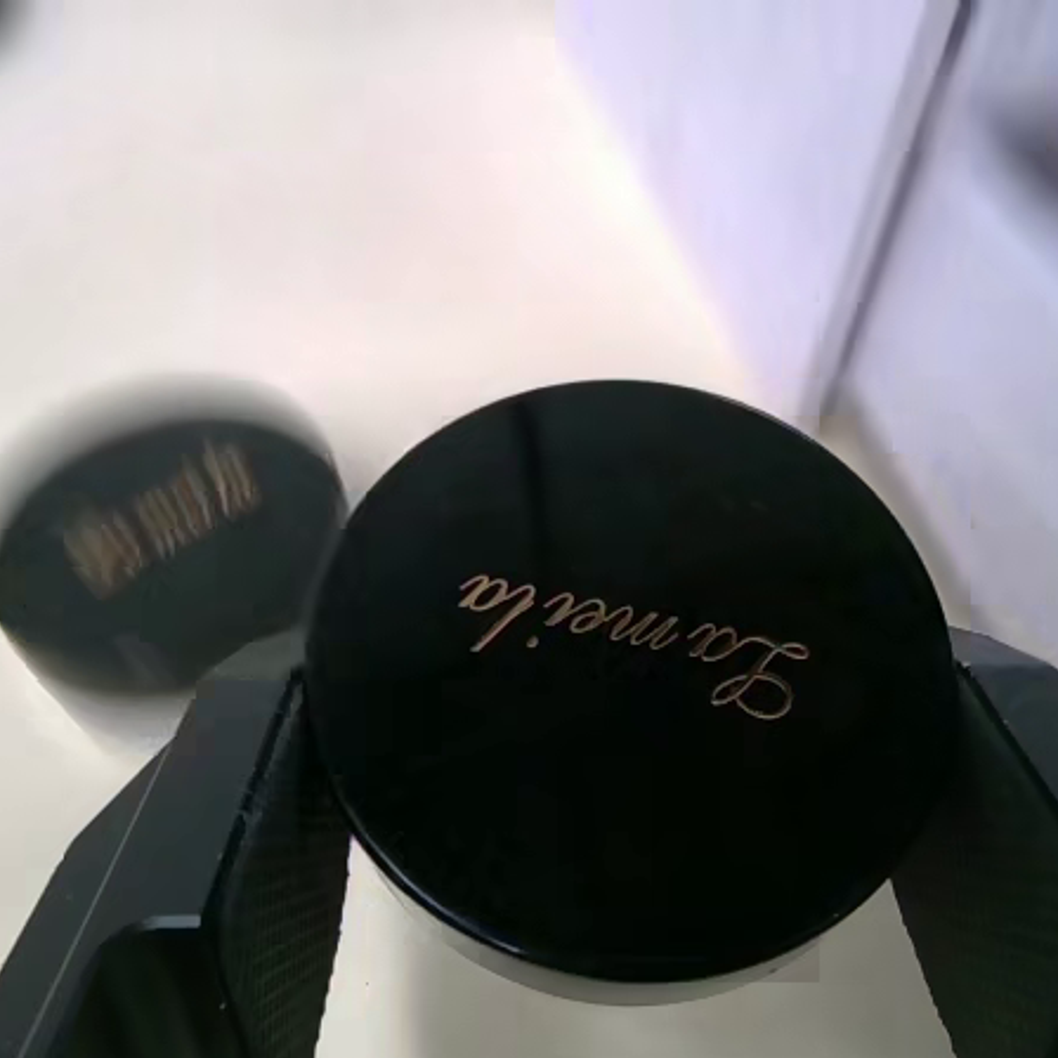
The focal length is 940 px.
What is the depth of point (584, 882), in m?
0.065
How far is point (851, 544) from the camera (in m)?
0.077
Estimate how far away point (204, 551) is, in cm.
13.1
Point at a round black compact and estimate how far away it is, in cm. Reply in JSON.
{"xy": [636, 690], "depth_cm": 7.2}
